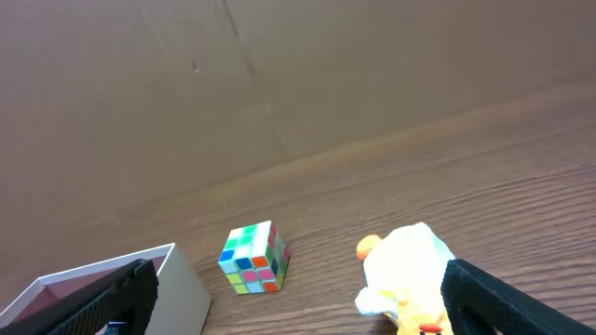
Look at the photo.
what is distance of the surface at (434, 170) to the camera

441mm

how far between the surface at (210, 95) and the surface at (434, 170)

426mm

How far from the surface at (166, 64) is the surface at (507, 279)?

608mm

Straight-line distance, the surface at (357, 191) to the surface at (493, 312)?

395mm

Which is nearer to us in this shot, the surface at (357, 191) or the surface at (493, 312)?

the surface at (493, 312)

Determine whether the surface at (507, 279) or the surface at (166, 64) is closer to the camera.

the surface at (507, 279)

